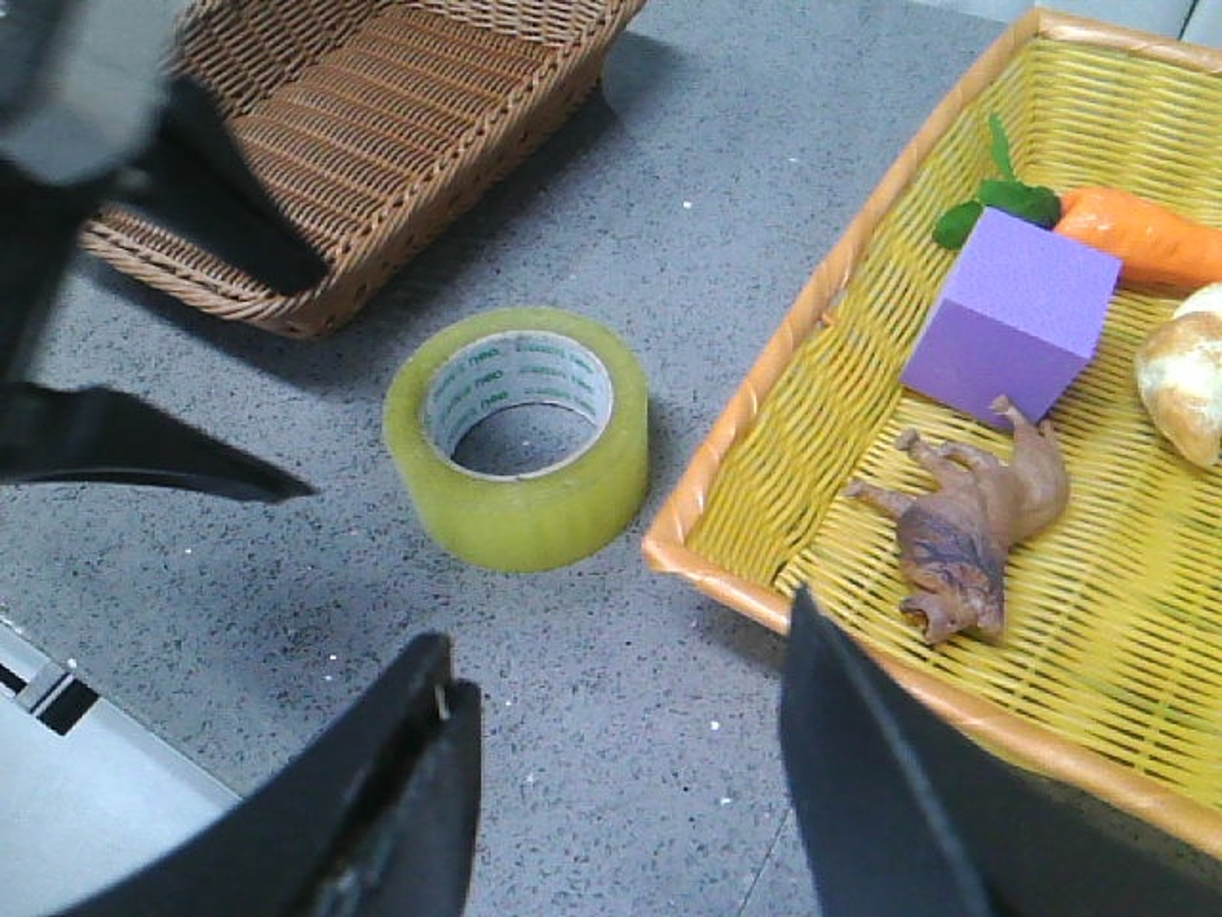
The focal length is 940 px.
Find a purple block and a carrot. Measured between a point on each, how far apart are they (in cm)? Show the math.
Purple block: pixel (1011, 316), depth ≈ 37.3 cm
Carrot: pixel (1146, 230), depth ≈ 43.3 cm
Difference across the image ≈ 9.9 cm
Depth difference = 43.3 - 37.3 = 6.0 cm
Straight-line distance = √(difference across the image² + depth difference²) = √(9.9² + 6.0²) = 11.6 cm
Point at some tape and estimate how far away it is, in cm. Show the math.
Position in the image: (518, 505)
Opposite edges: (386, 440), (650, 440)
Apparent span = 650 - 386 = 264 px
Real span ≈ 10.8 cm
Depth = focal length × real span / apparent span = 940 × 10.8 / 264 = 38.5 cm
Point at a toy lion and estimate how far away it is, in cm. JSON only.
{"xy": [974, 526], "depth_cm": 34.6}
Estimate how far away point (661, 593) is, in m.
0.388
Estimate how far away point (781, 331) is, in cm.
38.1
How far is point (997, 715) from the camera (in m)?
0.272
